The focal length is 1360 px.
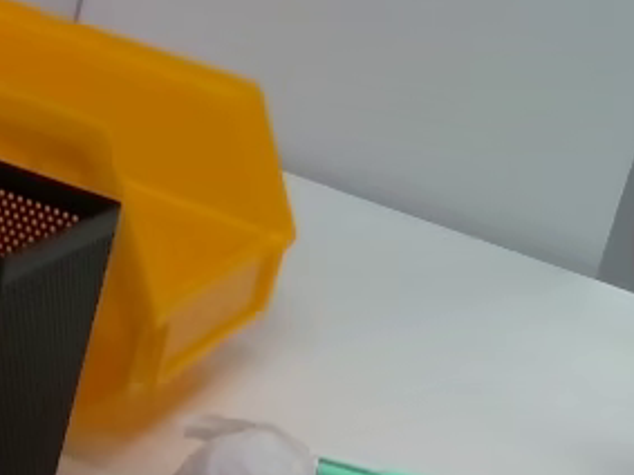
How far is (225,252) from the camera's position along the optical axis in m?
0.600

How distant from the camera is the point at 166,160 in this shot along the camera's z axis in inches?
23.85

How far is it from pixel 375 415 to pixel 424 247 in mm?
254

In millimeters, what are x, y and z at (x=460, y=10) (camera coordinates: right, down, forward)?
(93, -149, 882)

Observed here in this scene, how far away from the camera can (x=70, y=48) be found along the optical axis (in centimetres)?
60.7

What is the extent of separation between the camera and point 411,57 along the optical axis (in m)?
0.898

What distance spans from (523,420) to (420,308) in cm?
12.3

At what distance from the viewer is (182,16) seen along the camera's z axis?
0.939 metres

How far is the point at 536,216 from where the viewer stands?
35.34 inches

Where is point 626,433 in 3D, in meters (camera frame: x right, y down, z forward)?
(0.146, 0.093, 0.645)

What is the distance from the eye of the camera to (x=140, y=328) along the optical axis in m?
0.487

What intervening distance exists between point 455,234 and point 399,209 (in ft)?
0.183

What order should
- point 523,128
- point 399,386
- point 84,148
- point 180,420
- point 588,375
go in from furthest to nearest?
point 523,128, point 588,375, point 399,386, point 180,420, point 84,148

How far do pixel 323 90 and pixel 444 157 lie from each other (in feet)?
0.309

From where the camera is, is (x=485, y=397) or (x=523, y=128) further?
(x=523, y=128)

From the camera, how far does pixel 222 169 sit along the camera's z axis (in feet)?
1.967

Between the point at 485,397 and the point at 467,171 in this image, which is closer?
the point at 485,397

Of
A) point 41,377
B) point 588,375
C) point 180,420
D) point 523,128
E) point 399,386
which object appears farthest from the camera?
point 523,128

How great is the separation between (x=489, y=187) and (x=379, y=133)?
0.083 meters

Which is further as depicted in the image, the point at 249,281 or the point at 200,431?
the point at 249,281

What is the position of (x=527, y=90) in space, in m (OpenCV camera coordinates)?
(0.137, -0.096, 0.881)

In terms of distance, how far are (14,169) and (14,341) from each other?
0.070 metres

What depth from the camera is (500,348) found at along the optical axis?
709mm
